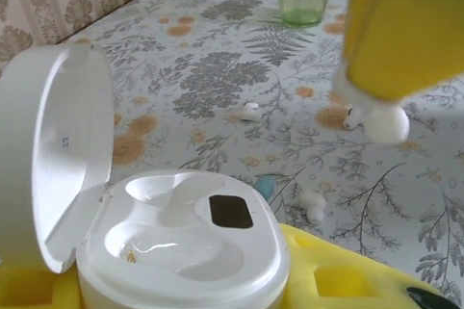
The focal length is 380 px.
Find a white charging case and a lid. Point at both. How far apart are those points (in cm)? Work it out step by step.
White charging case: pixel (180, 251), depth ≈ 6.6 cm
Lid: pixel (47, 133), depth ≈ 7.9 cm
Gap across the image ≈ 3.5 cm
Depth gap = 7.9 - 6.6 = 1.3 cm
Straight-line distance = sqrt(gap across the image^2 + depth gap^2) = sqrt(3.5^2 + 1.3^2) = 3.7 cm
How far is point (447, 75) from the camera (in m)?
0.09
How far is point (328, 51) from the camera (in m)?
0.49
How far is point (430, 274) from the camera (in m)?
0.24
